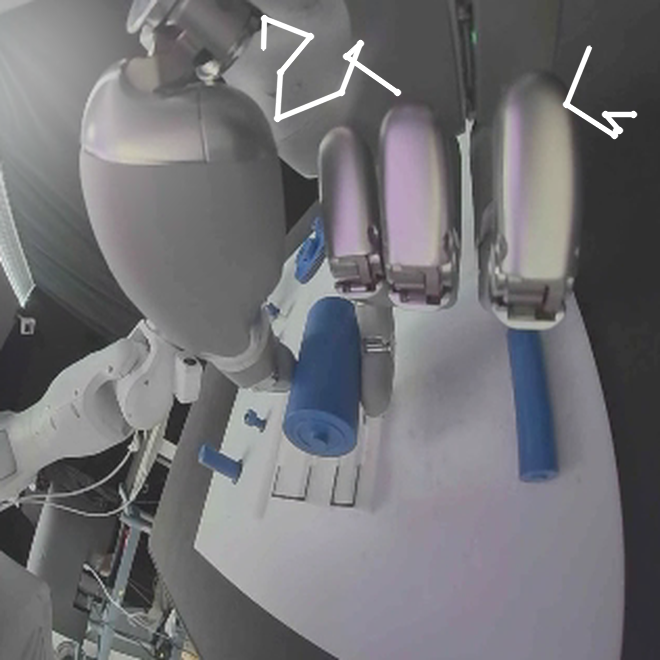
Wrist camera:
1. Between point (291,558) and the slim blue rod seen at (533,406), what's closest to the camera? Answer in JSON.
{"estimate": "slim blue rod seen at (533,406)"}
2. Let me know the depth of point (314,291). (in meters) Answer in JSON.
{"estimate_m": 0.317}
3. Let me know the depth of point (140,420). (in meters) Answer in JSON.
{"estimate_m": 0.316}
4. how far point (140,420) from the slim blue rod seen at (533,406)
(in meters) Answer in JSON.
{"estimate_m": 0.406}
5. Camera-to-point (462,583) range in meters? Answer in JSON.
{"estimate_m": 0.086}
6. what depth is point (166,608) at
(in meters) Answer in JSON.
{"estimate_m": 0.993}
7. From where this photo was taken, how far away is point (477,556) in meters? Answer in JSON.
{"estimate_m": 0.087}
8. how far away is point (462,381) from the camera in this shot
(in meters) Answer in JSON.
{"estimate_m": 0.129}
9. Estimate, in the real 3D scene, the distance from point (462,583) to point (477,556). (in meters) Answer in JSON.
{"estimate_m": 0.011}
